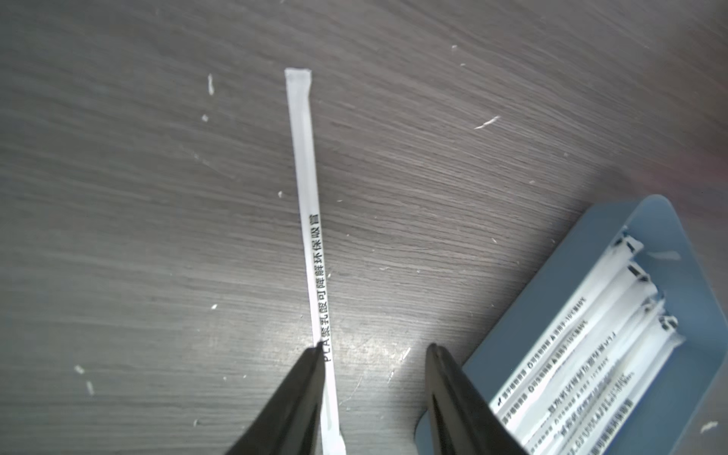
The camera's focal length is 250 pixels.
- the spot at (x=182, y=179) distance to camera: 140 millimeters.
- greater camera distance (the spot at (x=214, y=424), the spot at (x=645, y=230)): The spot at (x=645, y=230).
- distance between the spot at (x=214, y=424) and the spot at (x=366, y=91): 213 millimeters.
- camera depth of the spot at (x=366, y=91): 166 millimeters.
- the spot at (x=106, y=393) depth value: 136 millimeters.
